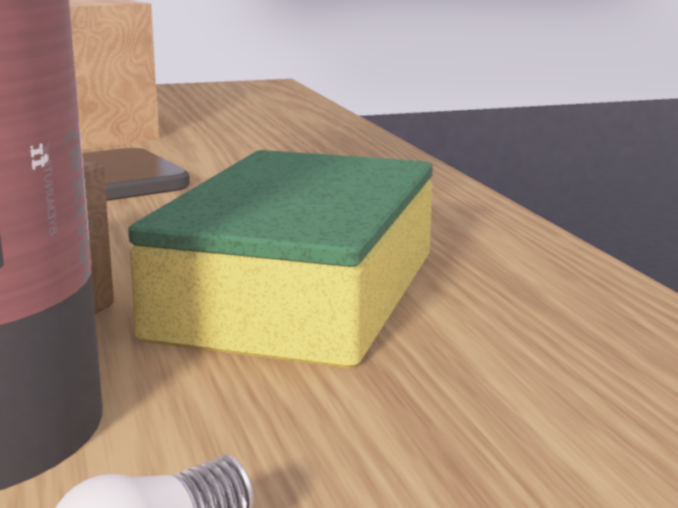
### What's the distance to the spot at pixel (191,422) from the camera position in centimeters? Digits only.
25.2

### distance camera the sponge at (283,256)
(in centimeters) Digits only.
27.6

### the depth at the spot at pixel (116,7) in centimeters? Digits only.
54.8

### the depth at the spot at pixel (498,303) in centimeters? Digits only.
33.3

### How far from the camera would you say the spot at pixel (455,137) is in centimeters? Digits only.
466.1

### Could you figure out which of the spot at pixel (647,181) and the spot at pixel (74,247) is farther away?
spot at pixel (647,181)

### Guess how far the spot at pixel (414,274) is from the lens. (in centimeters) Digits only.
35.1

